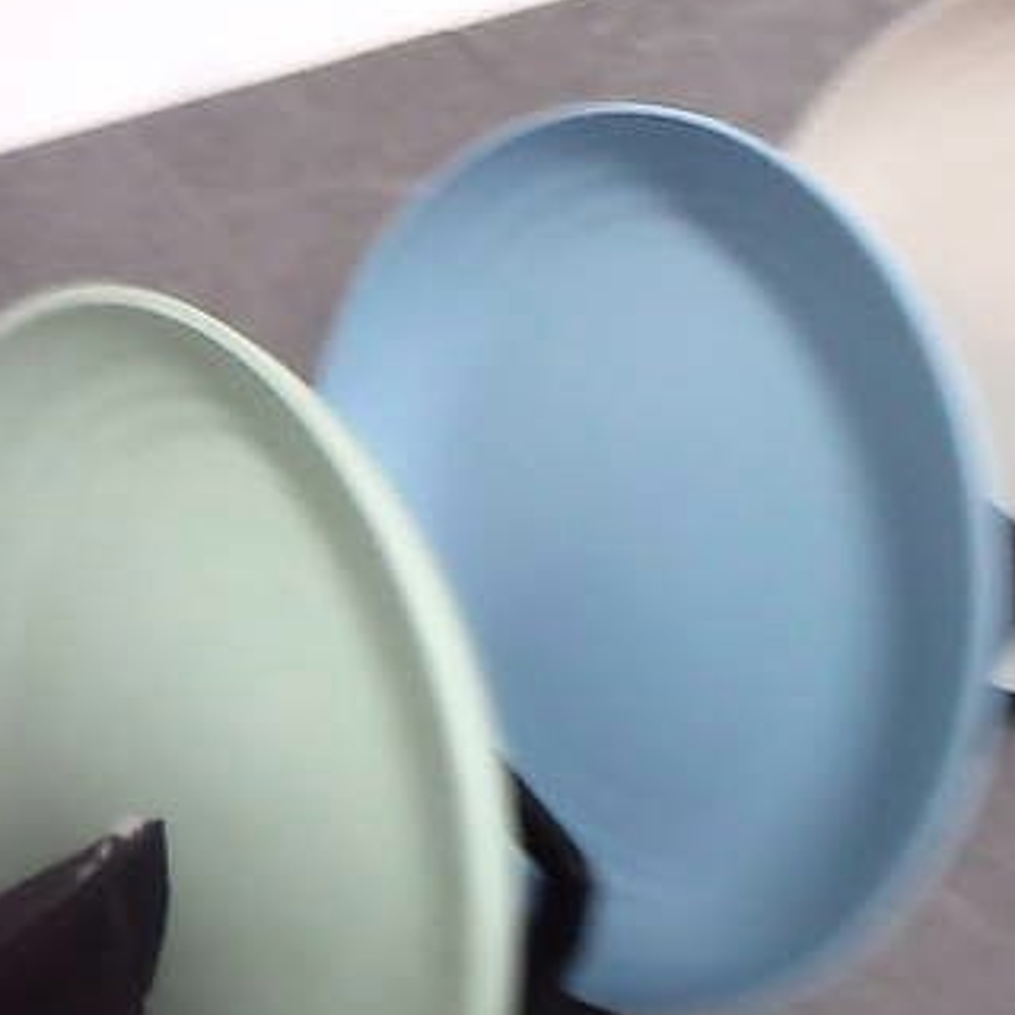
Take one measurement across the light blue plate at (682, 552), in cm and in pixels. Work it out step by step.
Physical size ≈ 19.8 cm
Opposite edges: (526, 119), (868, 938)
Size in pixels = √((868 − 526)² + (938 − 119)²) = 888 px
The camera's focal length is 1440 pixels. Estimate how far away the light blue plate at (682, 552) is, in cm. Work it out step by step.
Depth = focal length × physical size ÷ size in pixels = 1440 × 19.8 ÷ 888 = 32.1 cm
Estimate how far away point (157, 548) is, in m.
0.293
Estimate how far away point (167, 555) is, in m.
0.291
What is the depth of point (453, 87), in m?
0.636
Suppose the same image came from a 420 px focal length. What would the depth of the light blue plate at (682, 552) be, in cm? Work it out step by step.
Depth = focal length × physical size ÷ size in pixels = 420 × 19.8 ÷ 888 = 9.4 cm
